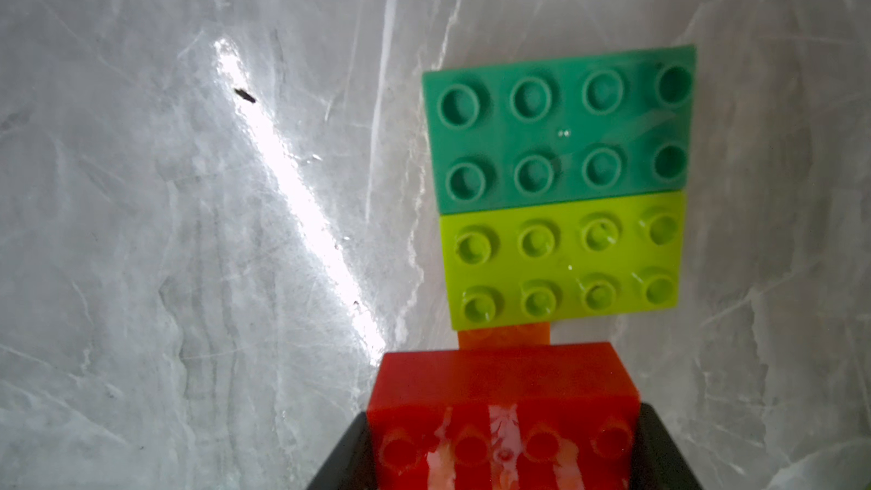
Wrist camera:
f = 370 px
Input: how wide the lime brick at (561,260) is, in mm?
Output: Somewhere near 31 millimetres.
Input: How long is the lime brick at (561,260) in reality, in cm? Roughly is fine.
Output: Maybe 6 centimetres.
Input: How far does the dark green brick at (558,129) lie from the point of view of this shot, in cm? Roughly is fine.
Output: It's about 9 centimetres away.
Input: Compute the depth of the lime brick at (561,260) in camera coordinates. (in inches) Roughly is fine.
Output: Estimated at 4 inches.
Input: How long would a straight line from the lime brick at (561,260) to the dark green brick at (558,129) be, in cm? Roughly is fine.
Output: About 3 centimetres.
